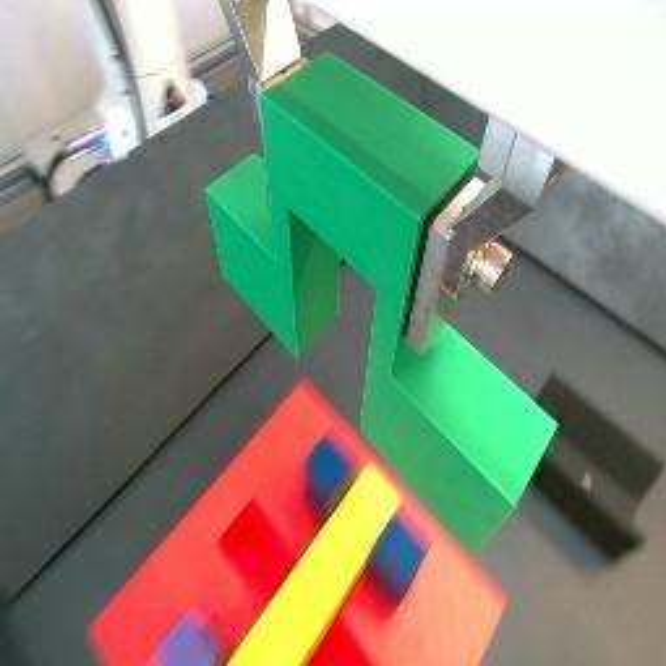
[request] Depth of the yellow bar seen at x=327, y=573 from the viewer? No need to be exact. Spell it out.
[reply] thirty centimetres
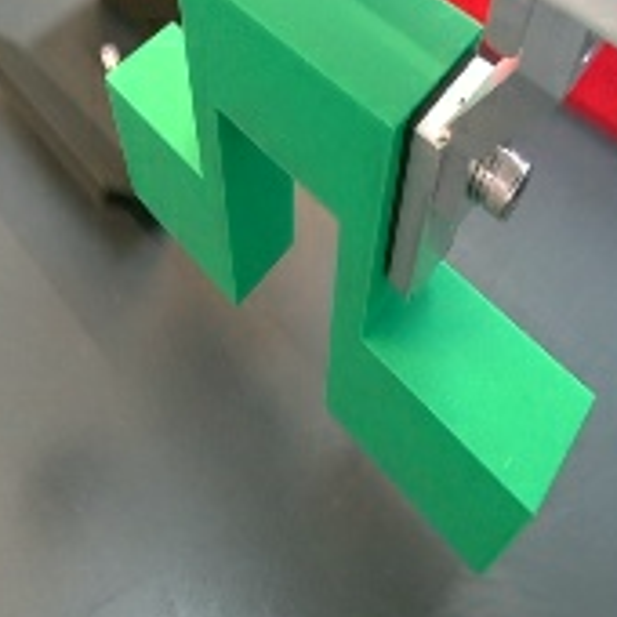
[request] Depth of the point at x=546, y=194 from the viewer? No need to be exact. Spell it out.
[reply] twenty-eight centimetres
